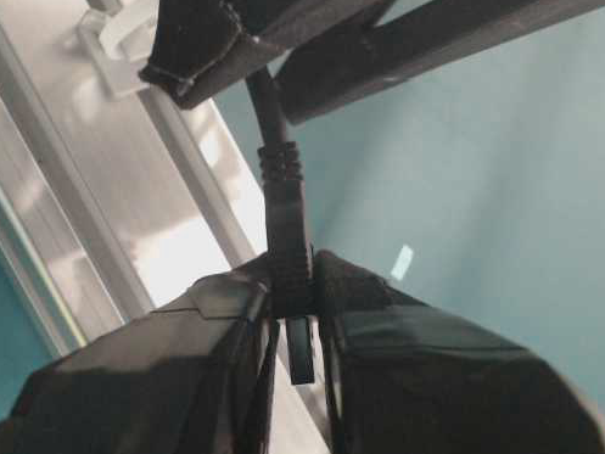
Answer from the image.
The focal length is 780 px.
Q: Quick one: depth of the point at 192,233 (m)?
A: 0.19 meters
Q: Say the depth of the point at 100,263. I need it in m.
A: 0.17 meters
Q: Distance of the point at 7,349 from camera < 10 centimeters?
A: no
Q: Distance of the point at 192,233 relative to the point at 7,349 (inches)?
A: 2 inches
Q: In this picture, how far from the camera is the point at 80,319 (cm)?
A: 17 centimeters
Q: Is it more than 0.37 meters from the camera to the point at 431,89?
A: no
